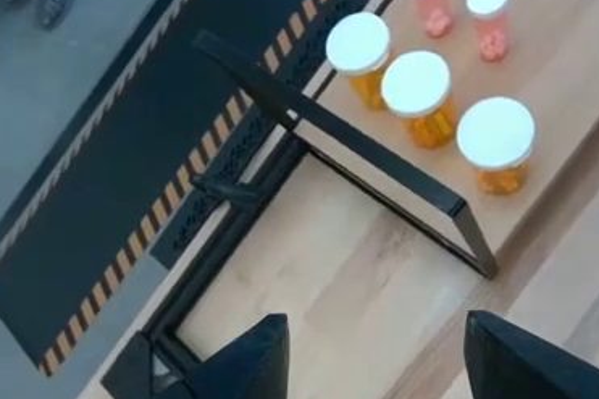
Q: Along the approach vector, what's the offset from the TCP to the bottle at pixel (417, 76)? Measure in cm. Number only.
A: 26.2
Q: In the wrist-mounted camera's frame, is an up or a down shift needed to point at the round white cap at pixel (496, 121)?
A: up
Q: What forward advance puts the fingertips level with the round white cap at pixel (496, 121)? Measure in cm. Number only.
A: 22.5
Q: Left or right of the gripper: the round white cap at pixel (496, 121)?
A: right
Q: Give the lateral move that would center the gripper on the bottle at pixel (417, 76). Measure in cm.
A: right: 4.7
